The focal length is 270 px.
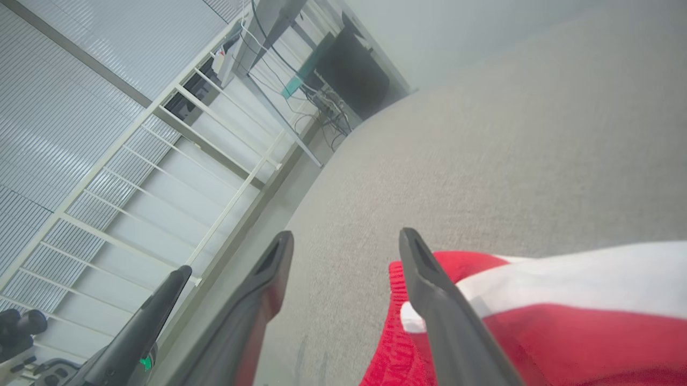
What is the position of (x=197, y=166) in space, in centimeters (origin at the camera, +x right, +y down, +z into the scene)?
(-114.4, -37.4, 206.1)

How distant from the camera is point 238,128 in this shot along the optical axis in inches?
82.24

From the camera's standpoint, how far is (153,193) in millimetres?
1984

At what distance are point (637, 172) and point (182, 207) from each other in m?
2.416

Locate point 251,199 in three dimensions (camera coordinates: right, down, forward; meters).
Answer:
(-0.786, -0.127, 2.252)

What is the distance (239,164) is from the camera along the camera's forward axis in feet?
7.060

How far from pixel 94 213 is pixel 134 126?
0.683 m

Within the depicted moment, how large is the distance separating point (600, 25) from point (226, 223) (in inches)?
92.31

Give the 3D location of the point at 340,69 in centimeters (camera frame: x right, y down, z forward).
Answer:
(-1.6, -76.0, 137.9)

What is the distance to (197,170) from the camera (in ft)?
6.778

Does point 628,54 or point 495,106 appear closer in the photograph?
point 628,54

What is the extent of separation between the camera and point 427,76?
0.790 metres

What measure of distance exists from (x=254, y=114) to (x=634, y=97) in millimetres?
2275

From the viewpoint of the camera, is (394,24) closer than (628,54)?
No

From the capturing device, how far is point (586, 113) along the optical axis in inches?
7.27

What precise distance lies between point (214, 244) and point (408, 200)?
2255mm

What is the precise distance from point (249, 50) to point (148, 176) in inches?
56.14

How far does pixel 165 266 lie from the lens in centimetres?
210.7

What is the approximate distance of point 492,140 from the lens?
0.785 ft

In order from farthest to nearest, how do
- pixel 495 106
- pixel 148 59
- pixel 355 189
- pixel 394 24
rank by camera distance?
pixel 148 59
pixel 394 24
pixel 355 189
pixel 495 106

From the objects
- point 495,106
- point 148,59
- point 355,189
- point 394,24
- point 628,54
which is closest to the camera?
point 628,54

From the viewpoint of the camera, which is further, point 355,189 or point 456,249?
point 355,189

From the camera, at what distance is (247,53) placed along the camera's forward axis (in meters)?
1.113
